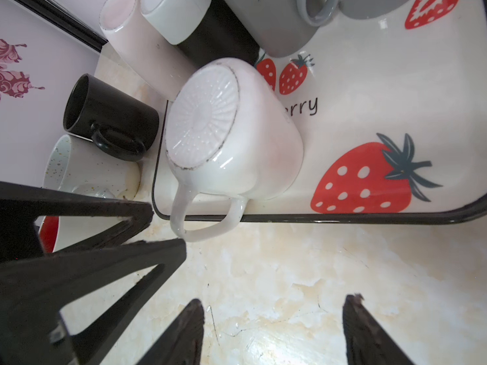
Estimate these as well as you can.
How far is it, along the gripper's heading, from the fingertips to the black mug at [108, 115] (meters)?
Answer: Approx. 0.250 m.
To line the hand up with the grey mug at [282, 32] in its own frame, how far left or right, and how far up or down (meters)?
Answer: 0.014 m right; 0.113 m up.
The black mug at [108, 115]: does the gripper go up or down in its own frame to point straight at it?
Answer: Up.
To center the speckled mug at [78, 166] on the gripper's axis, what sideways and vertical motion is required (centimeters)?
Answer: 24.2 cm left; 2.2 cm down.
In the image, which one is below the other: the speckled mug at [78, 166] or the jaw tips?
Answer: The jaw tips.
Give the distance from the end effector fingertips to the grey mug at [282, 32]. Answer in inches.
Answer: Approx. 8.7 in.
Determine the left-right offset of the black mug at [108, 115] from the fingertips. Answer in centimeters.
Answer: 21.9 cm left.
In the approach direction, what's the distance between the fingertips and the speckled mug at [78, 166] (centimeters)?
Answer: Approx. 20.1 cm.
